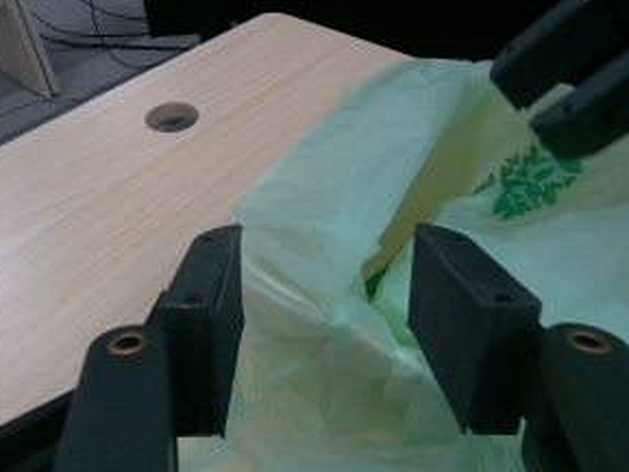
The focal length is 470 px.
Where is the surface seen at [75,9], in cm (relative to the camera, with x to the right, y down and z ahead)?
(-101.5, -96.1, 192.2)

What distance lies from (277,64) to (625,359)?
0.499 metres

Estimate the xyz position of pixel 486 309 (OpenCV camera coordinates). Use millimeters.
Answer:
(26, 11, 73)

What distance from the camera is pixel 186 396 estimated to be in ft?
0.246

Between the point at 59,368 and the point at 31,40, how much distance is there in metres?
1.571

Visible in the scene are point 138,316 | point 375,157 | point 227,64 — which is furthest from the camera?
point 227,64

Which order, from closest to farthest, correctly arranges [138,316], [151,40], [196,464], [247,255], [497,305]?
[497,305] < [247,255] < [196,464] < [138,316] < [151,40]

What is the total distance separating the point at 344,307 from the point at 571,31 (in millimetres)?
127

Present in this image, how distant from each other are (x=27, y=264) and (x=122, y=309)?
3.26 inches

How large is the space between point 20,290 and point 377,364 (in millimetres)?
277

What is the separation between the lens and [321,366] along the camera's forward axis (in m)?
0.146

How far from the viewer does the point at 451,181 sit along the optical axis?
223mm

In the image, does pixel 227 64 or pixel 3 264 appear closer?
pixel 3 264

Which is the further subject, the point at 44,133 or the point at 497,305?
the point at 44,133

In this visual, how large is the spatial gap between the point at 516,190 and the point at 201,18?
148.4 centimetres

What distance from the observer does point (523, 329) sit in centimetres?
7.4

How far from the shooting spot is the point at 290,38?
553 mm

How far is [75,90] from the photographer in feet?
5.286

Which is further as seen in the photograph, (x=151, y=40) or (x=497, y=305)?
(x=151, y=40)

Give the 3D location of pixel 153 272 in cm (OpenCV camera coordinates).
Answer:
(-10.9, 2.5, 31.4)

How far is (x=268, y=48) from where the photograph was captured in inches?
21.05

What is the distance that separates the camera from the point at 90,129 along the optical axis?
419 mm

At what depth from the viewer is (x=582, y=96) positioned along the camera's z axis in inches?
5.75
